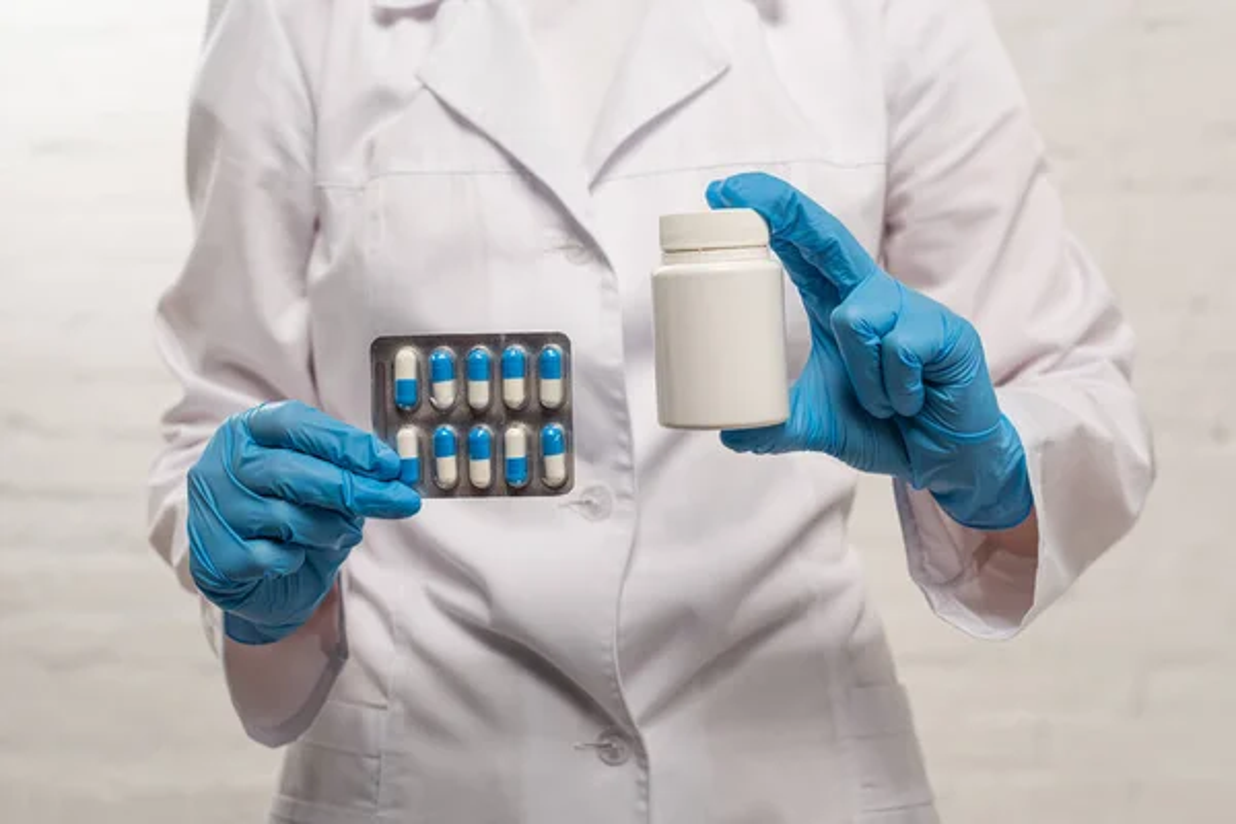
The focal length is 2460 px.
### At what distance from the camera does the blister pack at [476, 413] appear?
The depth is 94.5 cm.

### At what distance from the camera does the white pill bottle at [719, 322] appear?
The depth is 88.5 cm.

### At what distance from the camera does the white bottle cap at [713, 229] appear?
The depth is 88.1 cm.

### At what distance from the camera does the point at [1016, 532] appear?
The depth is 102.0 cm.

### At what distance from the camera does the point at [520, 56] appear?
The depth is 106.9 cm.

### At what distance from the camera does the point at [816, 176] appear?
The depth is 105.3 cm.

